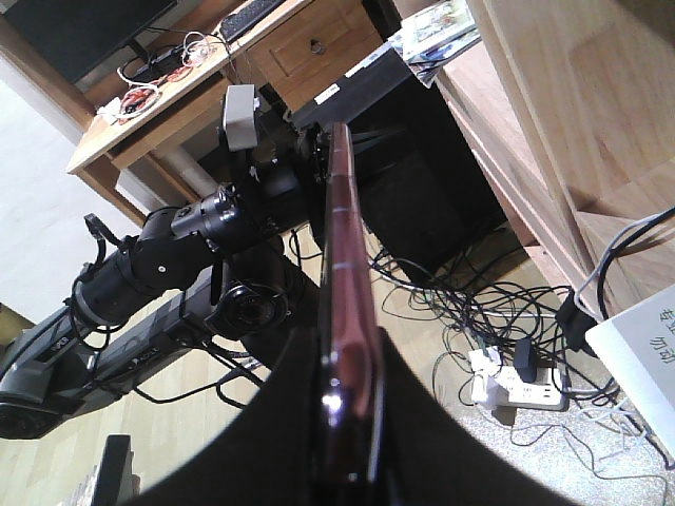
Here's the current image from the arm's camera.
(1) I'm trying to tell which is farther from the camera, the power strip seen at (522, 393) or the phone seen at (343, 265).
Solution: power strip
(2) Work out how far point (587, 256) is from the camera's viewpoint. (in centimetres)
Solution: 54.7
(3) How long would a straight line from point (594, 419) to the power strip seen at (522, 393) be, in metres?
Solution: 0.149
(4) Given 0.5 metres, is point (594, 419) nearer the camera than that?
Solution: No.
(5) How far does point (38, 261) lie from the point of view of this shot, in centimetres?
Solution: 244.1
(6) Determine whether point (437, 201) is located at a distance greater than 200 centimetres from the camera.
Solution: No.
